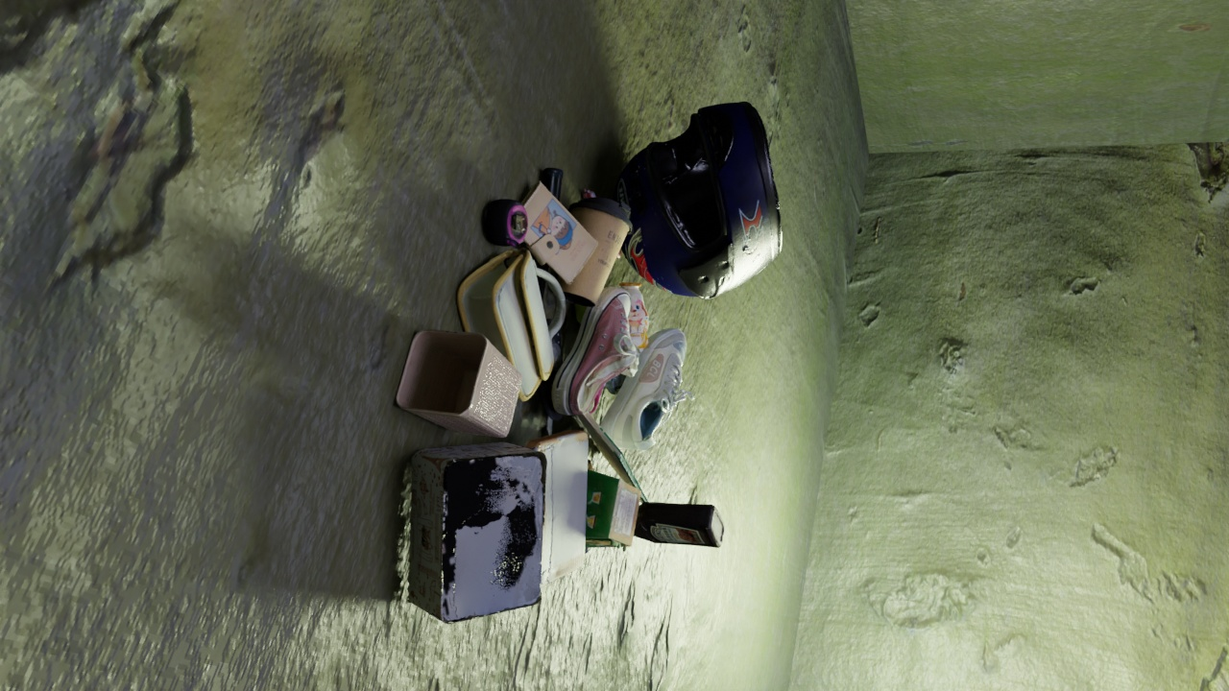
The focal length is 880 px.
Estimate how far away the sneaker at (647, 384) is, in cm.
138.6
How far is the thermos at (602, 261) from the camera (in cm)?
121.6
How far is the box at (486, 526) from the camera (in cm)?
100.8
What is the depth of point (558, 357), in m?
1.169
